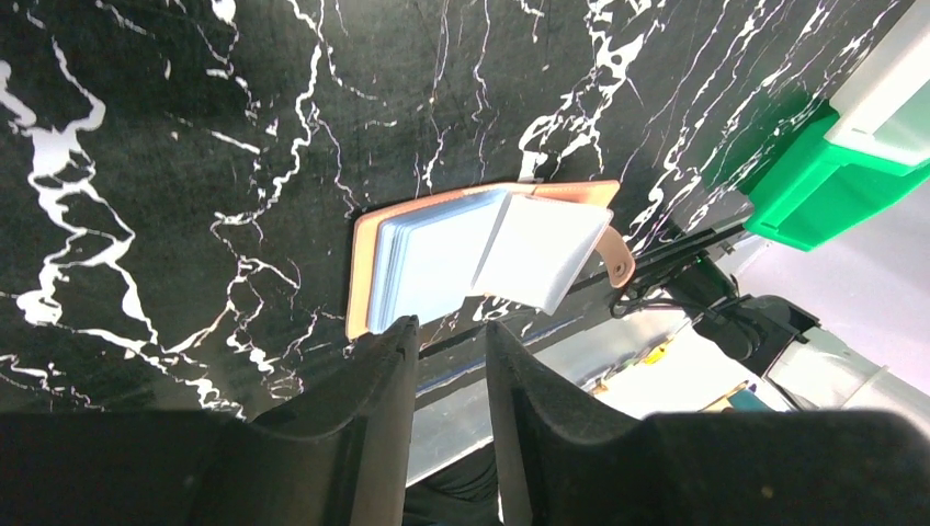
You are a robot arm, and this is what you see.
> Is the card holder at column 596, row 192 positioned to the left or right of the gripper in this frame? Use a full sentence.
To reach the card holder at column 596, row 192, the hand has to go right.
> How far forward of the tool tip is the card holder at column 596, row 192, along the tool axis, in cm? Use a full sentence.
The approach-axis offset between the TCP and the card holder at column 596, row 192 is 12.7 cm.
